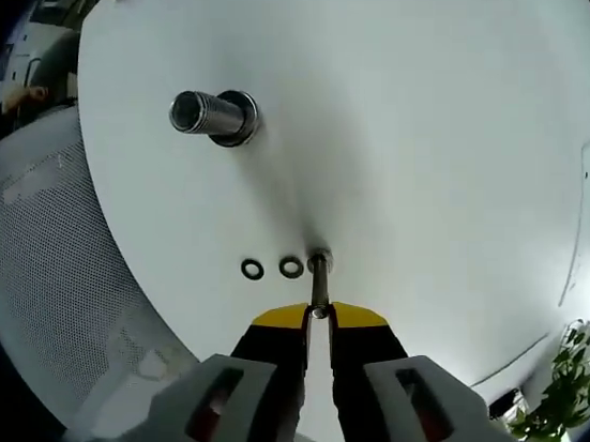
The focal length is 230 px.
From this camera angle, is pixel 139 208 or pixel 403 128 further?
pixel 139 208

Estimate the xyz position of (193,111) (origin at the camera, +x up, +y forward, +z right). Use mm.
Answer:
(46, 81, -45)

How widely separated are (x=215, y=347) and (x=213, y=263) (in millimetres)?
135

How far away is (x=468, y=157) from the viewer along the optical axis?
134mm

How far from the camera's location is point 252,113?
128 mm

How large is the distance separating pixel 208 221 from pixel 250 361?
13.7 cm

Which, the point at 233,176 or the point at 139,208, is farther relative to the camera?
the point at 139,208

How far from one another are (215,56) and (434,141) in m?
0.180

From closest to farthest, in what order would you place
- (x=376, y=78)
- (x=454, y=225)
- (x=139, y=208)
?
(x=376, y=78), (x=454, y=225), (x=139, y=208)

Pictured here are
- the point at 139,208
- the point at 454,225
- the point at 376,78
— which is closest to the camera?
the point at 376,78

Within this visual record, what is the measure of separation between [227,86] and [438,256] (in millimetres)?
221

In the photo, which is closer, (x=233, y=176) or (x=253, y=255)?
(x=233, y=176)

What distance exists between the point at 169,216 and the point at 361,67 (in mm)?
199

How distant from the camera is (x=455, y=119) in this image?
126 millimetres

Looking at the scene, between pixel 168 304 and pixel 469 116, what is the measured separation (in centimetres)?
35.7

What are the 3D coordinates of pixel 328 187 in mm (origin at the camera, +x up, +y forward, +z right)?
(24, 158, 24)

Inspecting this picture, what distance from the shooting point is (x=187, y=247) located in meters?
0.192

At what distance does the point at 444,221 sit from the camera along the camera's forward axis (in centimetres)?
15.5

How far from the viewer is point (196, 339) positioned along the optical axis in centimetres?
24.3

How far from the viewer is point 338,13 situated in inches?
4.29

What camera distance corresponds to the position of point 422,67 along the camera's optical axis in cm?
11.6

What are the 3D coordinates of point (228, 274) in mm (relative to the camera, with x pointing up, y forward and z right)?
(-49, 195, -61)

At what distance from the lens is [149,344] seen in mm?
253
